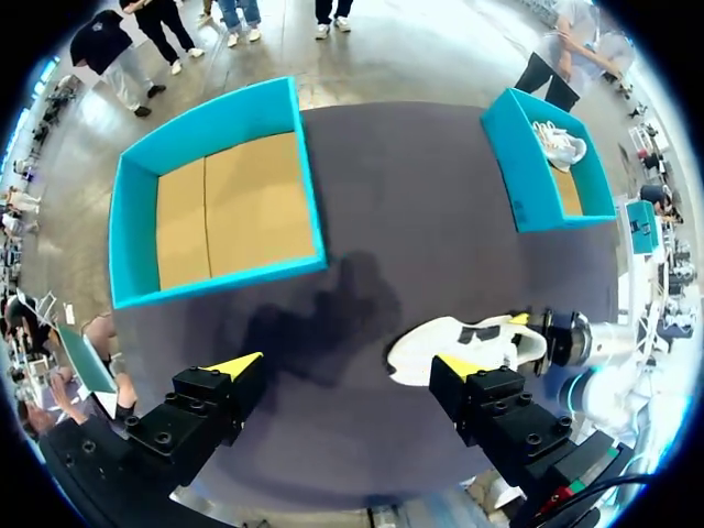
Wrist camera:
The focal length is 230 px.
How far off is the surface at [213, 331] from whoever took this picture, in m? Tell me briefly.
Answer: The surface at [213, 331] sits 0.373 meters from the camera.
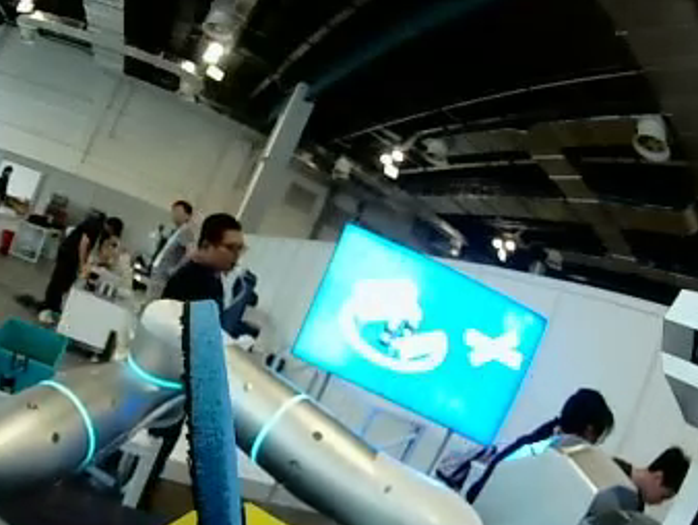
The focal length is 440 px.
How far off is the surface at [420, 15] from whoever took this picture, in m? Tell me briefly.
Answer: The surface at [420, 15] sits 4.247 meters from the camera.
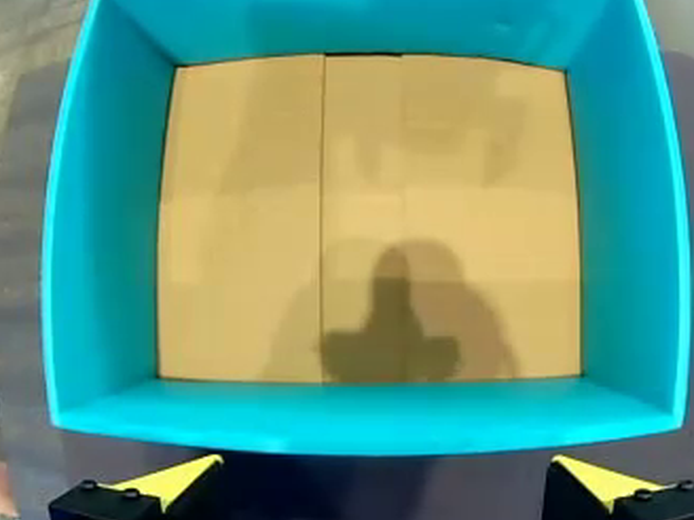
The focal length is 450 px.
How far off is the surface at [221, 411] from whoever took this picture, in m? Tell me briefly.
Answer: The surface at [221, 411] sits 0.255 meters from the camera.
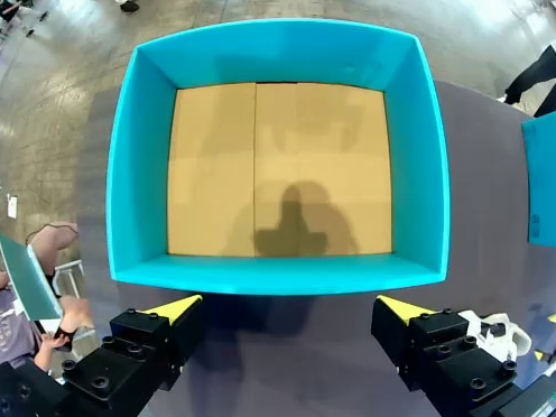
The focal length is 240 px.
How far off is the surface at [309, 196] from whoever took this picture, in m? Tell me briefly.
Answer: The surface at [309, 196] sits 0.342 meters from the camera.
